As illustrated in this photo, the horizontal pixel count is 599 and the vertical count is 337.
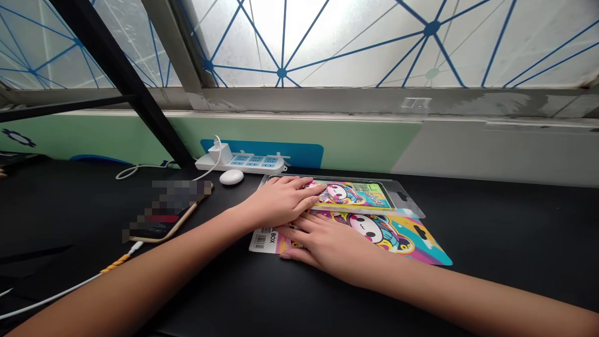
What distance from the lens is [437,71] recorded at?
0.336m

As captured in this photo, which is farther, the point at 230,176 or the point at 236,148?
the point at 236,148

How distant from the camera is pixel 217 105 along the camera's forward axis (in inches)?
15.89

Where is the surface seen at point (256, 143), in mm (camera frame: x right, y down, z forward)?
(-118, -91, 422)

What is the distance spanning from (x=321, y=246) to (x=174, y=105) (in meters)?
0.625

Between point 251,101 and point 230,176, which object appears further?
point 251,101

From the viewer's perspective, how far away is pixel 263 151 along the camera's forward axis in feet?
1.446

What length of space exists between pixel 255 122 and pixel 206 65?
193 millimetres

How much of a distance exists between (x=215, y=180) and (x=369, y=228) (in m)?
0.347

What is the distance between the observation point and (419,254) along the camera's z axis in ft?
0.806

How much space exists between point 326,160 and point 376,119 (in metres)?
0.168

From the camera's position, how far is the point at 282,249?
24.1 centimetres

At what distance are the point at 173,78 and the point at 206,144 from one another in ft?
0.838

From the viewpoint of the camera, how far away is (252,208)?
222mm

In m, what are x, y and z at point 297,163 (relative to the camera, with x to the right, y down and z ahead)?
(-0.007, -0.018, 0.460)

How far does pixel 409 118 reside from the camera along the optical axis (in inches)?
13.62

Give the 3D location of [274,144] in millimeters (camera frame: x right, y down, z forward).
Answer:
(-70, -87, 422)

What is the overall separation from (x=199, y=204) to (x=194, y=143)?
0.248m

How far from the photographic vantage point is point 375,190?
1.064 feet

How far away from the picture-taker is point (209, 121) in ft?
1.220
